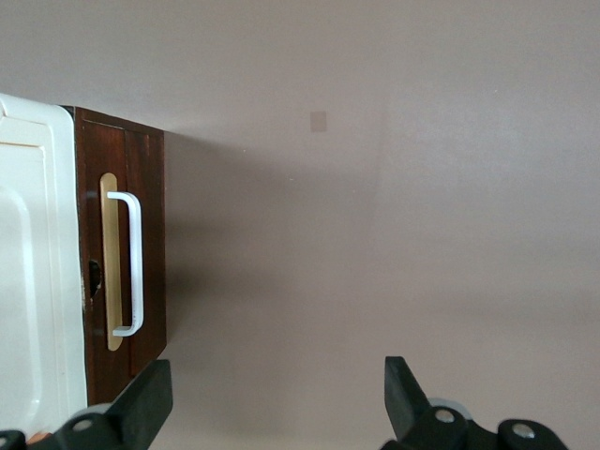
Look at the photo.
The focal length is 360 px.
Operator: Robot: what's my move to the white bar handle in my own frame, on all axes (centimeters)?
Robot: 17.8 to the left, 4.6 up, 25.0 forward
